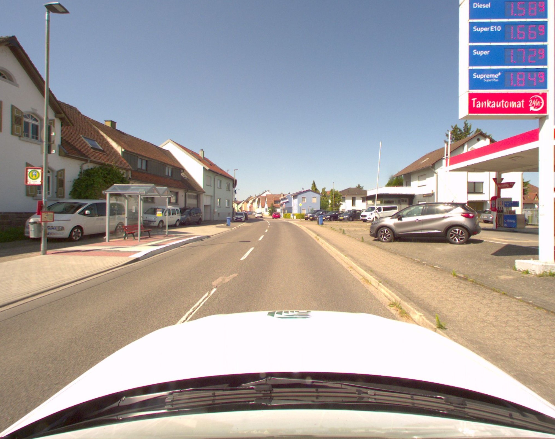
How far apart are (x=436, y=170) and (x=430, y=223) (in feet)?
78.8

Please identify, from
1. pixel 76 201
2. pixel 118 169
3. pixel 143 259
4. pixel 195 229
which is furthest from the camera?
pixel 195 229

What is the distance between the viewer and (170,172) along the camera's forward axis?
28938mm

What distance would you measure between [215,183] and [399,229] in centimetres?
3289

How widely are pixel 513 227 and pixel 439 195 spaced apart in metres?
14.2

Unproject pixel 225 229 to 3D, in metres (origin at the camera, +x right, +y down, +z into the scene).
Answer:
(-4.53, 0.86, 23.68)

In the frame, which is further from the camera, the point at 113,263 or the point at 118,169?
the point at 118,169

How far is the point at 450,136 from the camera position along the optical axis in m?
11.7

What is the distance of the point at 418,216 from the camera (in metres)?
10.3

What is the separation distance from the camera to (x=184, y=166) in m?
35.4

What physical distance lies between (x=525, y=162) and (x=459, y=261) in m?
14.1

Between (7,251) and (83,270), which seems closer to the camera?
(83,270)

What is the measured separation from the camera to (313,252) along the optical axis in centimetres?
987

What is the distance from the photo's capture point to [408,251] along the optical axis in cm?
830

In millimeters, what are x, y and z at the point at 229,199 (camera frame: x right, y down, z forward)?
(-8246, -3445, 46527)

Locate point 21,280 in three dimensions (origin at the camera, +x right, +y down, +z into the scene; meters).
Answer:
(-5.74, 1.34, 6.25)

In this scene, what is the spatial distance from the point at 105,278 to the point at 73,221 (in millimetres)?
7990

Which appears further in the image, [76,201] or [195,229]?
[195,229]

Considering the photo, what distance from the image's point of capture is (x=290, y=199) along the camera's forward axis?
72.3 metres

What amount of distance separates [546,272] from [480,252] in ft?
8.54

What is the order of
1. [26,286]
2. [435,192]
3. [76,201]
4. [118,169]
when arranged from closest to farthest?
[26,286], [76,201], [118,169], [435,192]

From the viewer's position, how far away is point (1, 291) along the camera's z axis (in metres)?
5.43

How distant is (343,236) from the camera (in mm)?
14229
